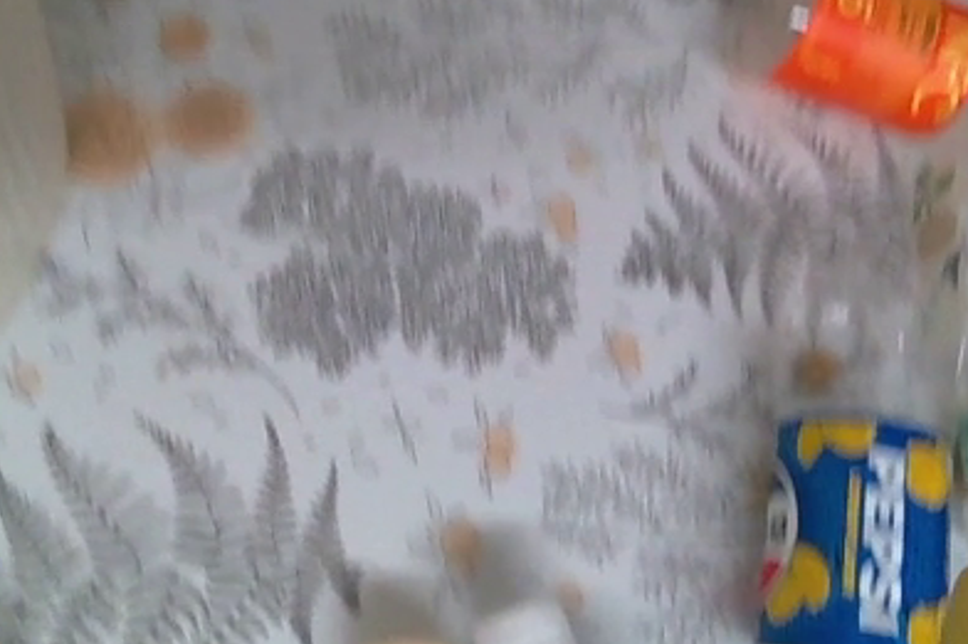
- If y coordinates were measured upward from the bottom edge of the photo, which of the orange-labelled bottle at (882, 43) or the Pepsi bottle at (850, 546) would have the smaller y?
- the Pepsi bottle
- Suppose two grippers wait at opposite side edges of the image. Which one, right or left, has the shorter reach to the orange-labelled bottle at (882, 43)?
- right
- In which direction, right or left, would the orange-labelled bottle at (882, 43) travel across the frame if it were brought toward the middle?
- left
